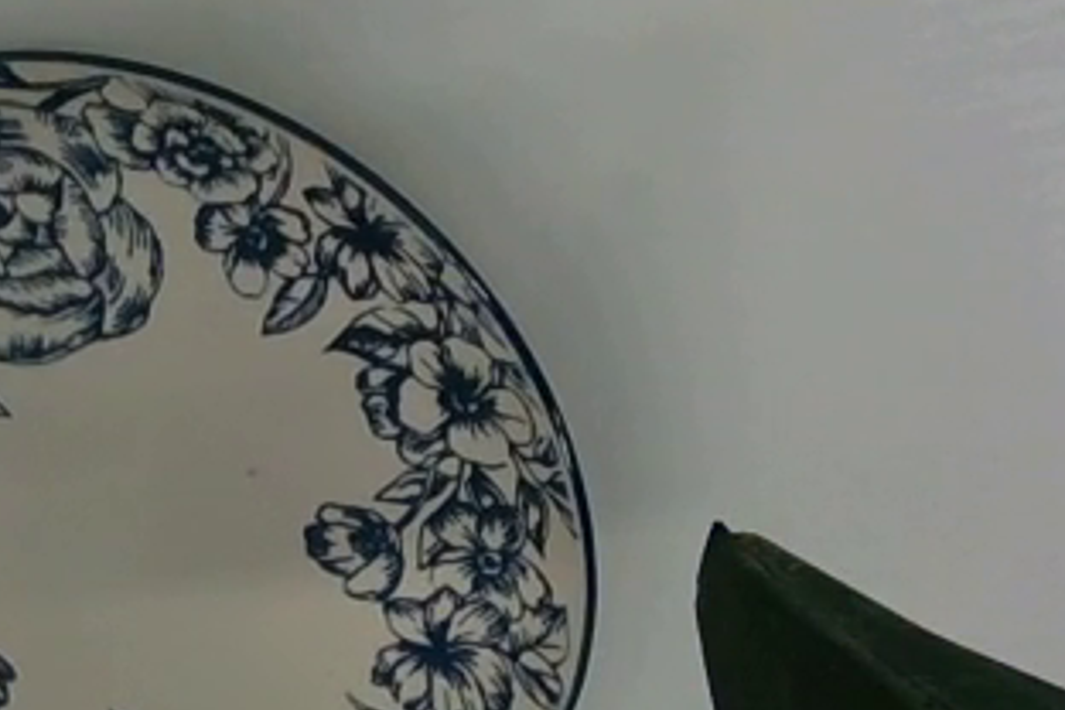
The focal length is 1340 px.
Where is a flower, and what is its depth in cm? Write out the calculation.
Pixel: (349, 541)
Edges: (318, 510), (396, 582)
Apparent size = sqrt((396 - 318)**2 + (582 - 510)**2) = 106 px
Actual size ~ 2.4 cm
Depth = focal length * actual size / apparent size = 1340 * 2.4 / 106 = 30.3 cm
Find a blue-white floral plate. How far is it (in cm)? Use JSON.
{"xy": [223, 448], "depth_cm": 29.4}
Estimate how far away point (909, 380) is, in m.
0.26
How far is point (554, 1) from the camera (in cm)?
24.5
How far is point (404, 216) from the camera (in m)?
0.24
